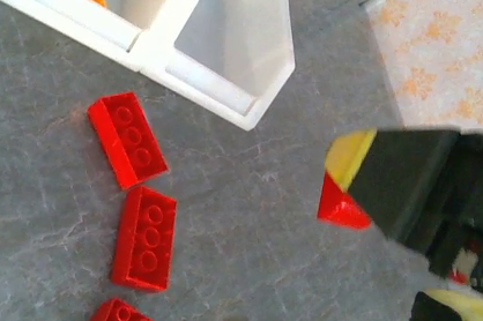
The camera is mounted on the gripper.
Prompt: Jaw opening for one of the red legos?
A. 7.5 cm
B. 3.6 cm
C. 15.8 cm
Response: B.

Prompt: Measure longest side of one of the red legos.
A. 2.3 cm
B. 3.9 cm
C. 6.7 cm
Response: C.

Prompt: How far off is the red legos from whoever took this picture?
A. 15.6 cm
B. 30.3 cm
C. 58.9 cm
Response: B.

